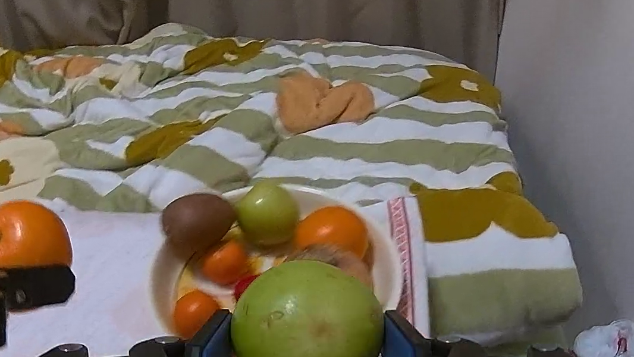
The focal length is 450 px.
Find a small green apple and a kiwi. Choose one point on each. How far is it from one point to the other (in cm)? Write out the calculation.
Small green apple: at (266, 212), depth ~ 36.8 cm
Kiwi: at (197, 219), depth ~ 34.0 cm
Offset in the image plane ~ 5.3 cm
Depth offset = 36.8 - 34.0 = 2.8 cm
Distance = sqrt(offset in the image plane**2 + depth offset**2) = sqrt(5.3**2 + 2.8**2) = 6.0 cm
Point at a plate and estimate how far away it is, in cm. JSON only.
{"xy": [394, 257], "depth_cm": 34.5}
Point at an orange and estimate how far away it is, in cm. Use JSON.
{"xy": [19, 236], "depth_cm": 17.5}
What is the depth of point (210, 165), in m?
0.75
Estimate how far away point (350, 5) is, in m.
1.33
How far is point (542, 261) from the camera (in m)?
0.49
